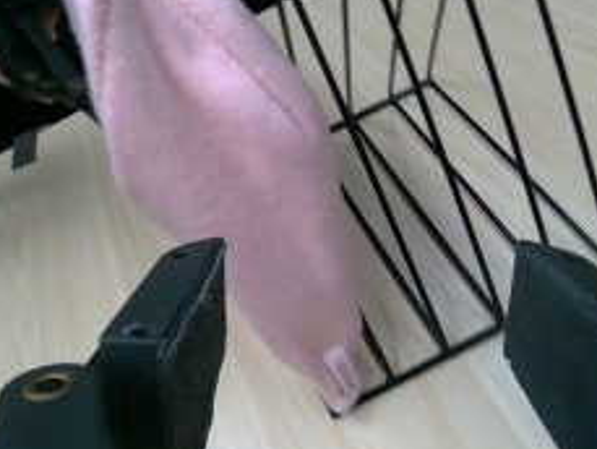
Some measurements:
Input: Determine whether the point at (509, 280) is positioned at a distance of less than 700 mm from the camera.
Output: yes
Input: Okay, the hat located at (204, 147) versus the rack located at (465, 121): which one's closer to the camera?
Output: the hat
Input: Which sits closer to the camera, the point at (162, 335) or the point at (45, 311), in this frame?
Output: the point at (162, 335)
